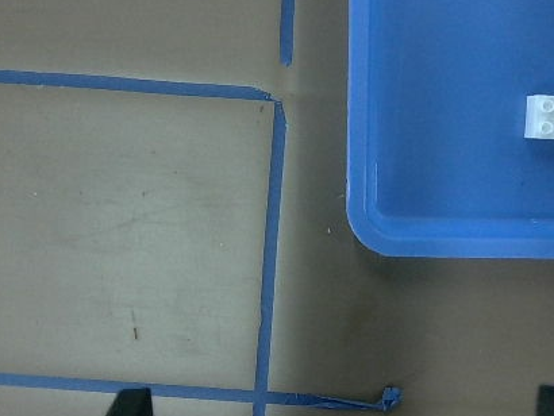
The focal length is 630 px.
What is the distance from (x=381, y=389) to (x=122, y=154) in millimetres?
276

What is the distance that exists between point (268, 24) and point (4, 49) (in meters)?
0.203

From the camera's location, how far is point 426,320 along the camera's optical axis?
19.56 inches

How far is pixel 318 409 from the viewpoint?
0.509 m

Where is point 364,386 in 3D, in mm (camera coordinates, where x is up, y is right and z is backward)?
(-142, 69, -506)

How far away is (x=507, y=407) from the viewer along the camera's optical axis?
50.3cm

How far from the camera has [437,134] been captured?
47.7cm

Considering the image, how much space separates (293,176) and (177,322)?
0.484ft

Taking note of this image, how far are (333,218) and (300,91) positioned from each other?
10.2 centimetres

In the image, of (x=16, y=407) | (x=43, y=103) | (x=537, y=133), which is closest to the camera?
(x=537, y=133)

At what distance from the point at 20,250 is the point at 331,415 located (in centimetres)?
27.8

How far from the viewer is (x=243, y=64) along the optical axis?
1.564 feet

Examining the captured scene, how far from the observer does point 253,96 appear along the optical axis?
0.479m

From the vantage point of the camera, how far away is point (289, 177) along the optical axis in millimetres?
486

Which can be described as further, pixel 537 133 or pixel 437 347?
pixel 437 347

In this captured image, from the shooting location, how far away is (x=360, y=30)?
1.441ft

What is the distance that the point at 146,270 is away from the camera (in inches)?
19.70

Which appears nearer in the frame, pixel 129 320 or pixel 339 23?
pixel 339 23

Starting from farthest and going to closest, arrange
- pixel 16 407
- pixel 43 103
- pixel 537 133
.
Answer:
1. pixel 16 407
2. pixel 43 103
3. pixel 537 133

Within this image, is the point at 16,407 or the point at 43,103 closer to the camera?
the point at 43,103

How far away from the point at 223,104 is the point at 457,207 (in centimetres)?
19.8

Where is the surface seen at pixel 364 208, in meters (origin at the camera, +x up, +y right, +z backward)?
(0.000, 0.064, -0.456)

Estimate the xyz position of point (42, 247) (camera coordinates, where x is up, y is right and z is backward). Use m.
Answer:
(-0.031, -0.184, -0.501)
